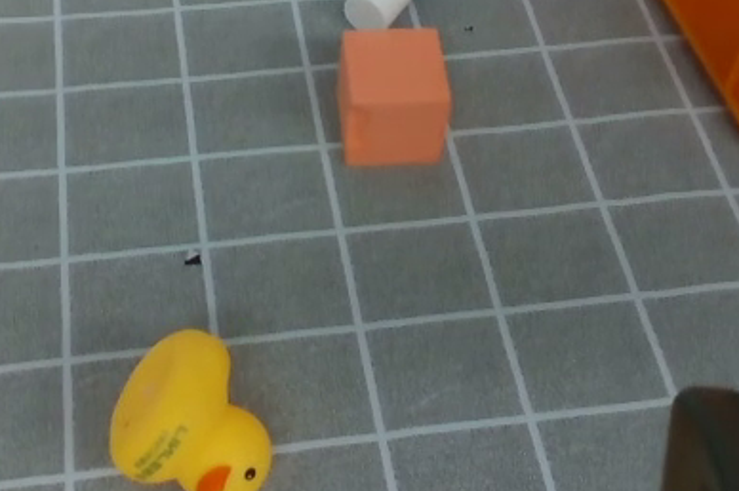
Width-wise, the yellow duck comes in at 4.8 centimeters.
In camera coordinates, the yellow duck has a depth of 33.6 centimeters.
